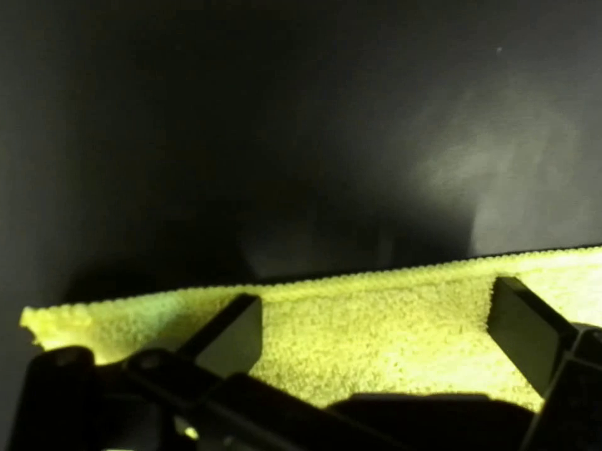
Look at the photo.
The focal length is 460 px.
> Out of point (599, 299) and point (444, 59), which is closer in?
point (444, 59)
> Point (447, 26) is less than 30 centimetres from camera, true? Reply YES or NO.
YES
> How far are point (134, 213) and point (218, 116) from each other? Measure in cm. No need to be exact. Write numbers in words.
four centimetres
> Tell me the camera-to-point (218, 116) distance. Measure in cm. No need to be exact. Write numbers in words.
thirteen centimetres
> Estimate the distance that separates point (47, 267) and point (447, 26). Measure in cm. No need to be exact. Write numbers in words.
thirteen centimetres
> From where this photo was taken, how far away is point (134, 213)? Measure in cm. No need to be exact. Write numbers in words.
thirteen centimetres
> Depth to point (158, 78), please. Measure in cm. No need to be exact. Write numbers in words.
twelve centimetres
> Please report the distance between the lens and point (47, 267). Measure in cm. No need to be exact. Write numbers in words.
thirteen centimetres
